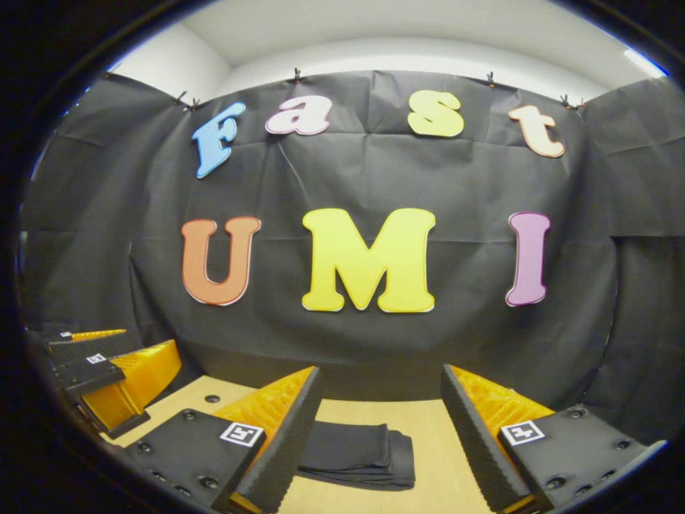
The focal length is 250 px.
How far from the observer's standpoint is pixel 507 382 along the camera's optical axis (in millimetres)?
498

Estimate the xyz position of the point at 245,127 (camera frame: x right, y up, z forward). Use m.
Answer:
(-0.341, 0.486, 0.679)

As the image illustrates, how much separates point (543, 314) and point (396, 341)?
0.42 m

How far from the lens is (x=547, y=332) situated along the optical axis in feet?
1.57

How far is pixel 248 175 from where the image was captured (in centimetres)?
65.3

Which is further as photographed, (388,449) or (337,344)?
(337,344)

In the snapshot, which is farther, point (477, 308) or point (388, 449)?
point (477, 308)

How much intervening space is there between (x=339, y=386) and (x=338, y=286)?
309mm

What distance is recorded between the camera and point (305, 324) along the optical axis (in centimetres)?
58.9

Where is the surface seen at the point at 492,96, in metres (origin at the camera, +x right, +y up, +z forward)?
(0.451, 0.615, 0.530)

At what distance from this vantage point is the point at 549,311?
48.3 cm

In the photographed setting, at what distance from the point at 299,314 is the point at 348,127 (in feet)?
1.93

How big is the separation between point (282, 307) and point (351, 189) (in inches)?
14.75

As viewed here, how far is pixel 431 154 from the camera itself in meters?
0.56

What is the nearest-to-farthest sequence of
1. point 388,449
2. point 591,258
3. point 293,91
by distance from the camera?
point 388,449
point 591,258
point 293,91

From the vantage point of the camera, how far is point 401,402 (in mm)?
560

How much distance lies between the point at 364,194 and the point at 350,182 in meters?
0.05

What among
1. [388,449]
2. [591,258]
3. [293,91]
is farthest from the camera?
[293,91]

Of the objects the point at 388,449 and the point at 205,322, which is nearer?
the point at 388,449

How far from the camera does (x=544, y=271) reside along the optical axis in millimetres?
498

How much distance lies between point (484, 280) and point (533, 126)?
61.0cm

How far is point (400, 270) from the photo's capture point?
22.09 inches

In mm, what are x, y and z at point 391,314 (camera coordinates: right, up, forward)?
(114, -153, 558)
